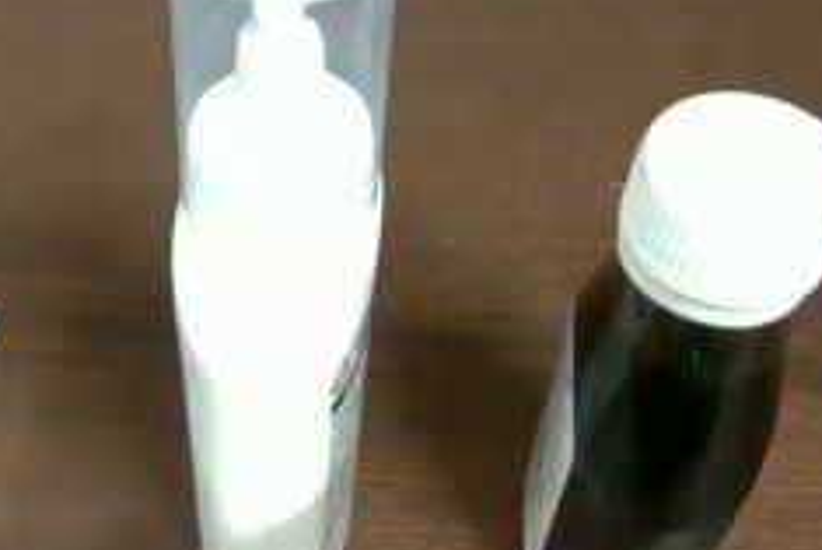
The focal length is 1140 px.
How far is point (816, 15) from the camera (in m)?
0.368
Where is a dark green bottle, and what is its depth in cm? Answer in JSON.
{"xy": [736, 211], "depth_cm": 15.4}
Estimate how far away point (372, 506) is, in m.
0.248
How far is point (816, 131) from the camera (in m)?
0.161
